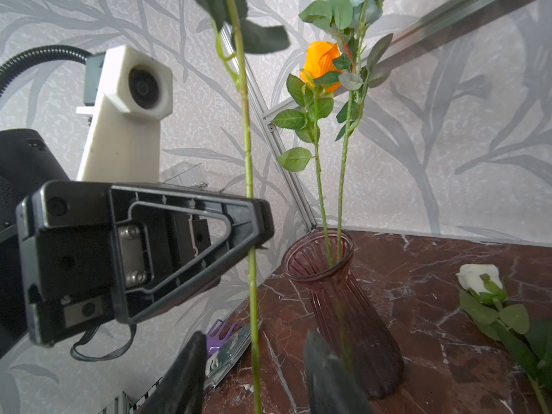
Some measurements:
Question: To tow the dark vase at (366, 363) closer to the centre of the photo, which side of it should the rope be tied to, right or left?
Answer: left

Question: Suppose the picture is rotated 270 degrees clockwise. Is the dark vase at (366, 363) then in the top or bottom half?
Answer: top

